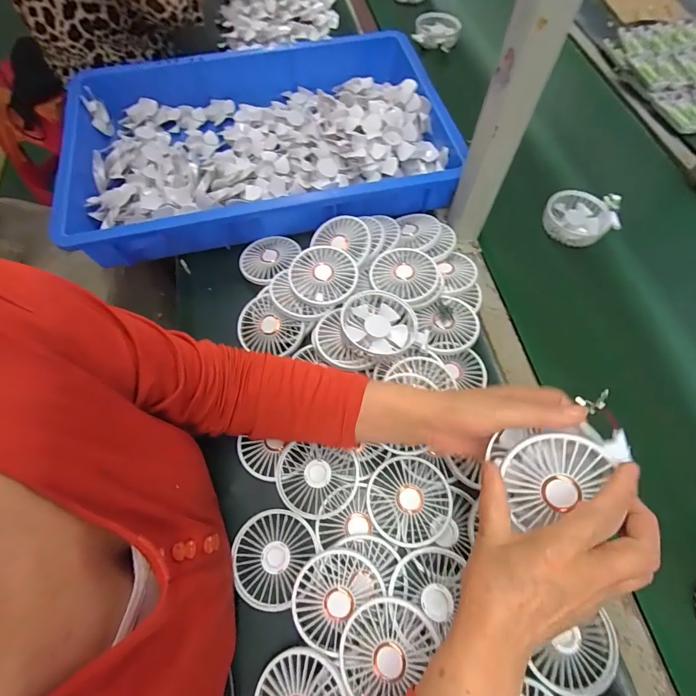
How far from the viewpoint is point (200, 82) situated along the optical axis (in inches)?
26.60

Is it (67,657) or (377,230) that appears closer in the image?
(67,657)

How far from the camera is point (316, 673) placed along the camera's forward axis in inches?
13.21

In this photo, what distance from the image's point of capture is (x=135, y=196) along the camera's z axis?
574mm

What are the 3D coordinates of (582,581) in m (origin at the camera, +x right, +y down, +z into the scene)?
(0.153, 0.152, 0.248)

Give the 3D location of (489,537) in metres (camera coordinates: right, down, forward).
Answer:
(0.107, 0.144, 0.289)

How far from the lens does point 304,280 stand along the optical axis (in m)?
0.490

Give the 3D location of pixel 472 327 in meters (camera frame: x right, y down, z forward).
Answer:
(0.157, -0.025, 0.481)

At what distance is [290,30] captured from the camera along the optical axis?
2.576ft

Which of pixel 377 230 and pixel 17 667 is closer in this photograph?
pixel 17 667

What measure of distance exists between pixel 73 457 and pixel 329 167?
48.1 centimetres

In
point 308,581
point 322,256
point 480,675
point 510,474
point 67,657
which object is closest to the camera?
point 67,657

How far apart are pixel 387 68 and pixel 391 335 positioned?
21.72 inches

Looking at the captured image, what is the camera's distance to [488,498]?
0.303 meters

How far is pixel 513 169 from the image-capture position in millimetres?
682

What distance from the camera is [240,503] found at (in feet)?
1.407

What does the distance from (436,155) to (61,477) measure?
599mm

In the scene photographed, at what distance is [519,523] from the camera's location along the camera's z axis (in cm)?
30.9

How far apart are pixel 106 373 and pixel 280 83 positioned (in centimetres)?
68.1

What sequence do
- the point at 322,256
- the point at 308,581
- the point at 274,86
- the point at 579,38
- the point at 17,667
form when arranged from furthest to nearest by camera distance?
1. the point at 579,38
2. the point at 274,86
3. the point at 322,256
4. the point at 308,581
5. the point at 17,667

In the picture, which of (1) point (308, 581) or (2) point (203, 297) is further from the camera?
(2) point (203, 297)

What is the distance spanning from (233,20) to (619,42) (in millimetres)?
804

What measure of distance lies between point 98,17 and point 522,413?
3.545 feet
